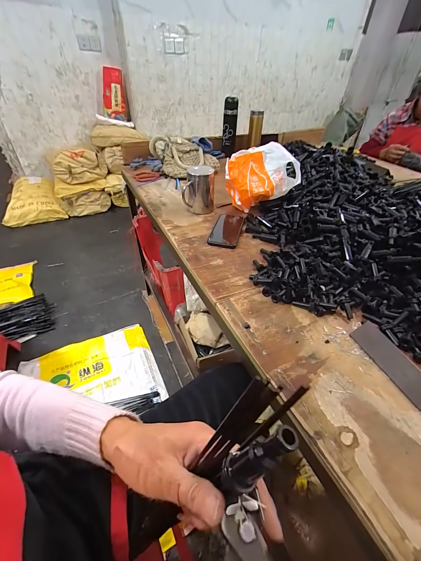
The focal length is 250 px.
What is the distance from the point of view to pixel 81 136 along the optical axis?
6.841 feet

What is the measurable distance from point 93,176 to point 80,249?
2.121 feet

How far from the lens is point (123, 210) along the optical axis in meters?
2.213

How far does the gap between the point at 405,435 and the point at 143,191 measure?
874mm

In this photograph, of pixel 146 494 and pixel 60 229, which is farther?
pixel 60 229

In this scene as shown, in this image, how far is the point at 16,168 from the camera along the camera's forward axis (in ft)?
7.025

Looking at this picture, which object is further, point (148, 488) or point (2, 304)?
point (2, 304)

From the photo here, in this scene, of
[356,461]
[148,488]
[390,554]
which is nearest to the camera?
[148,488]

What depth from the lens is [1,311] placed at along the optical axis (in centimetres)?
130.1

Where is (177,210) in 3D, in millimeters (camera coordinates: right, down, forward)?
(-100, -214, 763)

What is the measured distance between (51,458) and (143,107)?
2.403 m

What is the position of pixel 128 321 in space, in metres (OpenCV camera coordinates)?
(-0.439, 0.221, 1.354)

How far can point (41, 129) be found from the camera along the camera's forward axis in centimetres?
206.8

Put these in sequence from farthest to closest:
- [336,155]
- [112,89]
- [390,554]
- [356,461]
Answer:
[112,89]
[336,155]
[356,461]
[390,554]

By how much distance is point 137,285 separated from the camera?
1.524 metres

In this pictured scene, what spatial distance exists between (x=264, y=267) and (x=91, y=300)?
48.59 inches

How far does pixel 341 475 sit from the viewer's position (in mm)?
286

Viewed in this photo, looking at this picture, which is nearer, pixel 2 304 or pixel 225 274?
pixel 225 274

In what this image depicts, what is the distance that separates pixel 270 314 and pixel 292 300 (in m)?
0.057

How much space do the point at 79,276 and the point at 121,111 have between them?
148.6 cm

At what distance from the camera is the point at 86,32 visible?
6.558 ft

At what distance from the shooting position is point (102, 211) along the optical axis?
218.5 cm

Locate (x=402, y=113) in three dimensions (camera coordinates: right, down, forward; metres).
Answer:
(0.971, -0.844, 1.269)
